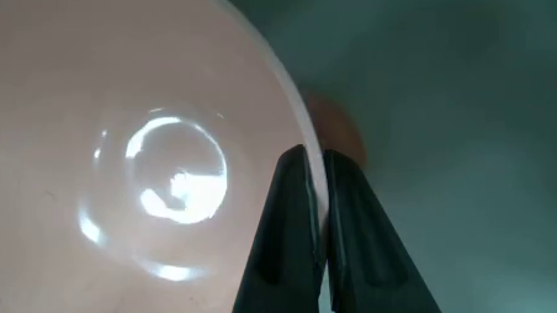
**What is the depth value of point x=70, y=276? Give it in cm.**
18.8 cm from the camera.

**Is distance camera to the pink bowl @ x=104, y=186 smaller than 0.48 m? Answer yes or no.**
Yes.

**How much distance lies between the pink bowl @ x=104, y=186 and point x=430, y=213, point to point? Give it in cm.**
The distance is about 21.0 cm.

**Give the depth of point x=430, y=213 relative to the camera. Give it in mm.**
279 mm or so.

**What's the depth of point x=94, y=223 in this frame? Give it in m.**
Close to 0.199 m.

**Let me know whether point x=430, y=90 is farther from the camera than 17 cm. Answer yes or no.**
Yes.

